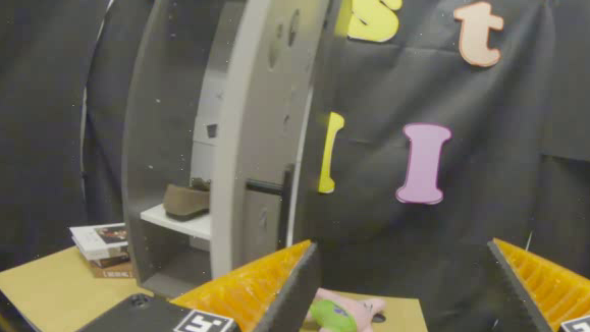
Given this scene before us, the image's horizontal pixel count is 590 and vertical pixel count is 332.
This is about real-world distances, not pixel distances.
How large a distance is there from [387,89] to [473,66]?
0.313 metres

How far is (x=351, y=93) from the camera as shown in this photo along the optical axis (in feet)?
3.494

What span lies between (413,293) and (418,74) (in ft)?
3.018

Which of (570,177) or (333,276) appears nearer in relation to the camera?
(570,177)

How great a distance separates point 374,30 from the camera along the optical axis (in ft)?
3.353

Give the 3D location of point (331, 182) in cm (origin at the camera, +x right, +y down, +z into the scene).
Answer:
(12.3, 6.6, 111.8)

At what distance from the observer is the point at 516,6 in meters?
0.845

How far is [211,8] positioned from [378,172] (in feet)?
2.581

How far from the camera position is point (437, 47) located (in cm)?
96.0

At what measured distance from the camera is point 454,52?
3.099 feet

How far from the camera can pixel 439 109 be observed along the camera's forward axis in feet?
3.238

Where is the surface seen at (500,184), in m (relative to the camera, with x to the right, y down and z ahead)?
(0.680, 0.096, 0.953)

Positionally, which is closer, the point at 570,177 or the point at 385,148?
the point at 570,177

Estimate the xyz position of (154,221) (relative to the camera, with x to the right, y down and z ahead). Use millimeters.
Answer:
(-337, 156, 706)

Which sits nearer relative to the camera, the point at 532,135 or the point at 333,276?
the point at 532,135

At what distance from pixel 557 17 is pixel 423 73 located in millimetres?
589

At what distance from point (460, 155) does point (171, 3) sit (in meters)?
0.994

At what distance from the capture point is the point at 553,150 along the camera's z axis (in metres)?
0.819

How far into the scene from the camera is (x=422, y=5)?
0.959 metres

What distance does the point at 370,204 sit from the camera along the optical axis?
1091 mm

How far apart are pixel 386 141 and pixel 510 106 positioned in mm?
454
